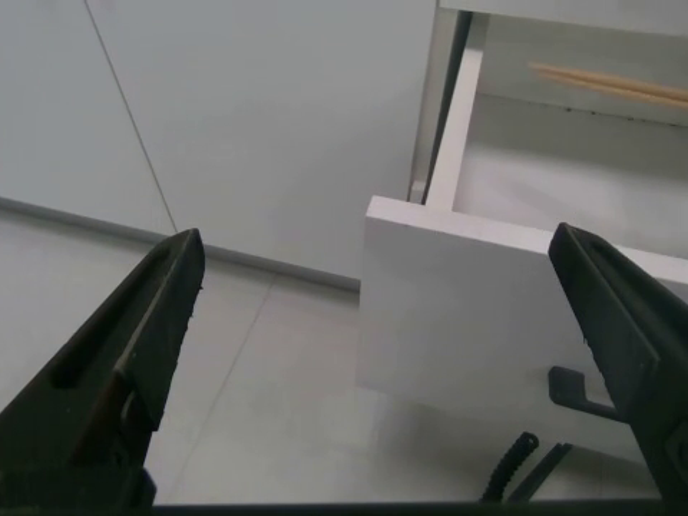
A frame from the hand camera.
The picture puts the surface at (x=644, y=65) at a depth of 568 mm.
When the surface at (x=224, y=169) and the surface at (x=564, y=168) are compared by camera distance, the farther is the surface at (x=224, y=169).
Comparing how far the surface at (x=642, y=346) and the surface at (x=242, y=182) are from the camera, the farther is the surface at (x=242, y=182).
